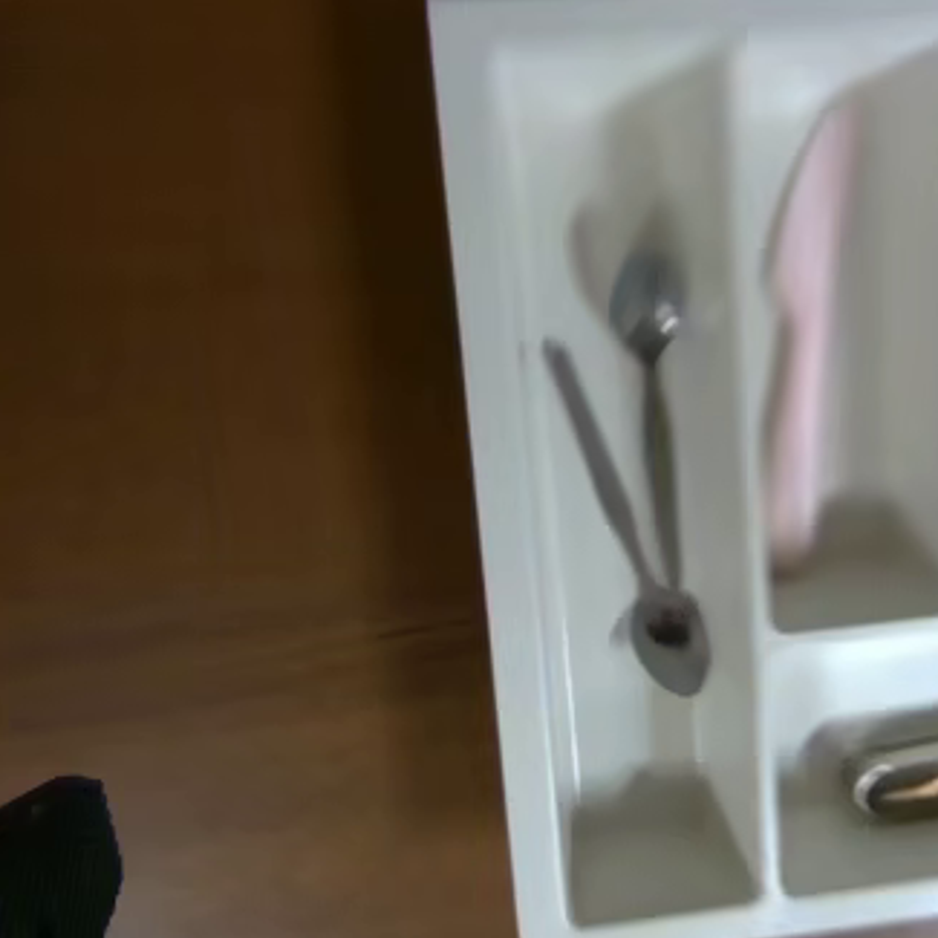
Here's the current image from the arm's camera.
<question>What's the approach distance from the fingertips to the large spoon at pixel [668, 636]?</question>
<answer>23.6 cm</answer>
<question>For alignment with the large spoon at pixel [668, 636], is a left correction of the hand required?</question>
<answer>no</answer>
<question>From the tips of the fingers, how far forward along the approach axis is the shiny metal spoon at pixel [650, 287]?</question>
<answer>27.6 cm</answer>
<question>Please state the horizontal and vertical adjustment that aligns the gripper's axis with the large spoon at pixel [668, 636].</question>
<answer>right 4.0 cm; down 14.1 cm</answer>
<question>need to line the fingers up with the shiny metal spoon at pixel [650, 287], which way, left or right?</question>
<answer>right</answer>
